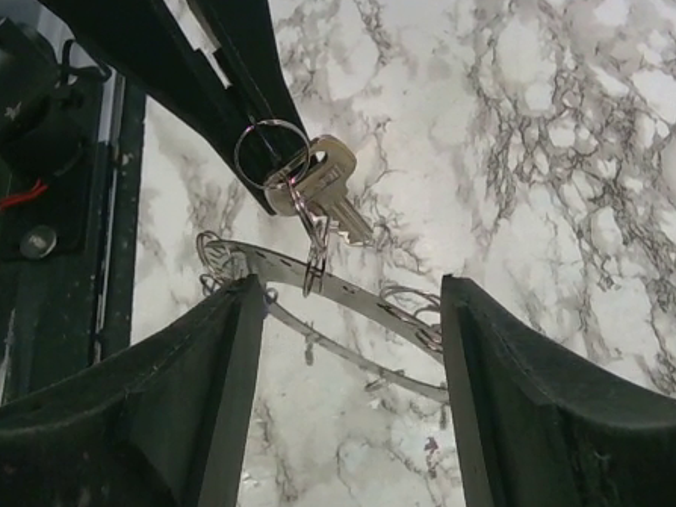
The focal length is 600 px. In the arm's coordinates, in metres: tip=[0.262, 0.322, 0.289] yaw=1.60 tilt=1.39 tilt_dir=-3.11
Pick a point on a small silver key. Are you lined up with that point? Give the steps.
Small silver key: pixel (322, 186)
Going straight down, the gripper lands at: (391, 453)
Offset right in the image: about -0.007 m
Offset up in the image: about 0.029 m
Image right, in the arm's axes = (cos(yaw), sin(yaw)) = (cos(1.60), sin(1.60)) = (-0.029, 1.000)
Image up, in the arm's axes = (-sin(yaw), cos(yaw)) = (-1.000, -0.029)
Move = offset right * image right + offset up * image up = -0.007 * (-0.029, 1.000) + 0.029 * (-1.000, -0.029) = (-0.029, -0.008) m
New position = tip + move = (0.262, 0.322) + (-0.029, -0.008) = (0.233, 0.314) m
Distance to move = sqrt((-0.029)^2 + (-0.008)^2) = 0.030 m
Lined up (within 0.02 m)? 0.030 >= 0.02, so no
